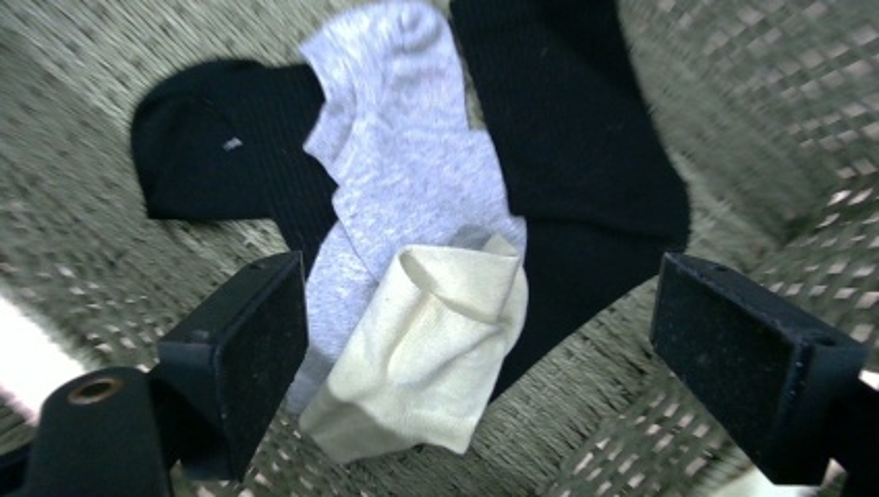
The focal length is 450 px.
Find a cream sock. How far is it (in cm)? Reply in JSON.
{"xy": [426, 351], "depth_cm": 17.2}
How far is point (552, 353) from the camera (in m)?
0.214
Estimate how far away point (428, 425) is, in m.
0.191
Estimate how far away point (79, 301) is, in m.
0.169
